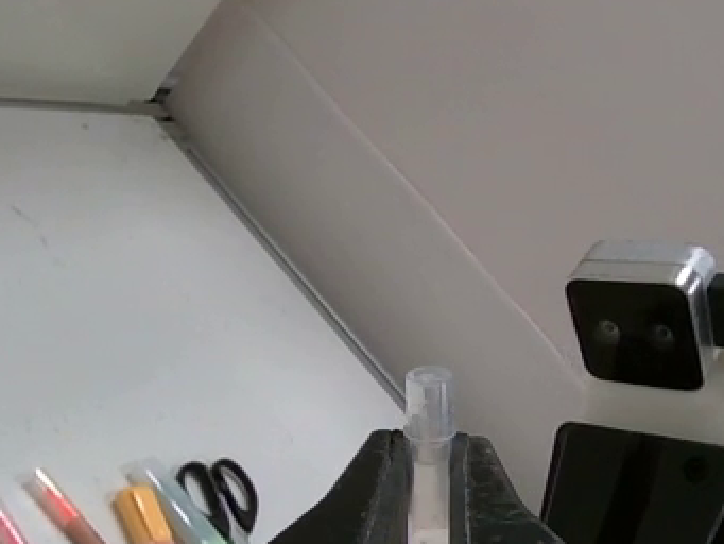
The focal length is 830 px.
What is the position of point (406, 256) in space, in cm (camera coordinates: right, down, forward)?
(5.1, -1.6, 92.1)

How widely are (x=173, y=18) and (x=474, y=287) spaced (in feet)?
1.343

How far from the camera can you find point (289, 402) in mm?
755

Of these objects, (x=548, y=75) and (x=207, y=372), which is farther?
(x=548, y=75)

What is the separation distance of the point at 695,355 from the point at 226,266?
0.648 metres

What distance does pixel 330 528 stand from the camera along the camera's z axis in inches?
3.78

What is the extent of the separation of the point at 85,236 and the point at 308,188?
11.45 inches

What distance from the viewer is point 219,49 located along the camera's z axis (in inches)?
38.95

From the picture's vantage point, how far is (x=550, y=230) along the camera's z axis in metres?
0.844

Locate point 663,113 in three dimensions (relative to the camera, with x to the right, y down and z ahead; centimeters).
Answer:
(28.6, -15.0, 77.6)

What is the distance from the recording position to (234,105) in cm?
99.3

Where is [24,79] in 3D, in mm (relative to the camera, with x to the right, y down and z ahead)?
(-305, -173, 823)

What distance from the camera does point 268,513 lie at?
63.6 cm

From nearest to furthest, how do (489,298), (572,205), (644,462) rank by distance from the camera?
(644,462), (572,205), (489,298)

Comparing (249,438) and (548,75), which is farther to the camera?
(548,75)

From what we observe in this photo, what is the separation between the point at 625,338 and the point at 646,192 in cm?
58.1

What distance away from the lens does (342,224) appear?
94.9 cm

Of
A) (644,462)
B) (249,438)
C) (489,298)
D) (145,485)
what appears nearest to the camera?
(644,462)

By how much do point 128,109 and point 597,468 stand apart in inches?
32.06

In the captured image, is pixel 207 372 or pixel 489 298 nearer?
pixel 207 372

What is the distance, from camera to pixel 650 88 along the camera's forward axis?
0.779 m

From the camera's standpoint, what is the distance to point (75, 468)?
556mm

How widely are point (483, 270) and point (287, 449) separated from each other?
302mm
